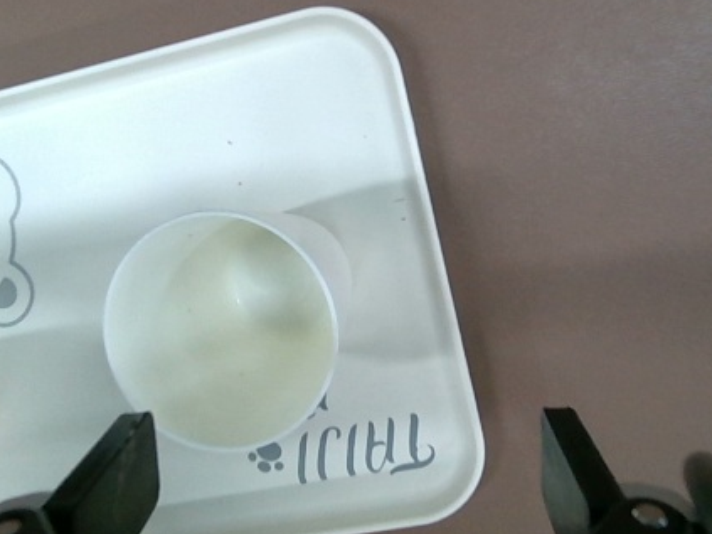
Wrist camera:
[request] If the cup at (224, 299) were pushed to the right in the image, would it end up nearer the photo's centre?
1. no
2. yes
[reply] 2. yes
[request] Does a rightward nudge carry the cup at (224, 299) away from the centre or toward the centre of the image?
1. away from the centre
2. toward the centre
[reply] 2. toward the centre
